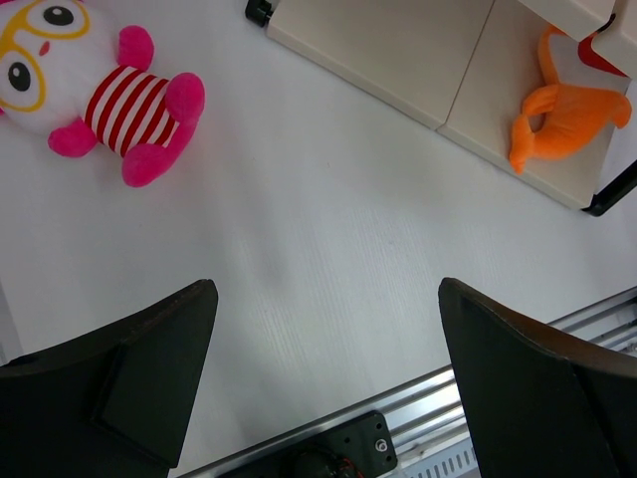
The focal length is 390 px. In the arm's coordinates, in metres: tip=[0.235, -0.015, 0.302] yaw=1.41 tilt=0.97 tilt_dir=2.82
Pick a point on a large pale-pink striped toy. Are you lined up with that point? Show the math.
Large pale-pink striped toy: pixel (78, 85)
Going straight down, the gripper lands at: (270, 278)
Error right in the picture: about -0.172 m
Error up in the picture: about 0.168 m
Picture right, in the arm's axes = (cos(yaw), sin(yaw)) = (cos(1.41), sin(1.41)) = (0.160, 0.987)
Picture up, in the arm's axes = (-sin(yaw), cos(yaw)) = (-0.987, 0.160)
Move = error right * picture right + error up * picture up = -0.172 * (0.160, 0.987) + 0.168 * (-0.987, 0.160) = (-0.193, -0.143) m
New position = tip + move = (0.235, -0.015) + (-0.193, -0.143) = (0.042, -0.158) m
Length of the move = sqrt((-0.193)^2 + (-0.143)^2) = 0.240 m
Lined up (within 0.02 m)? 0.240 >= 0.02, so no
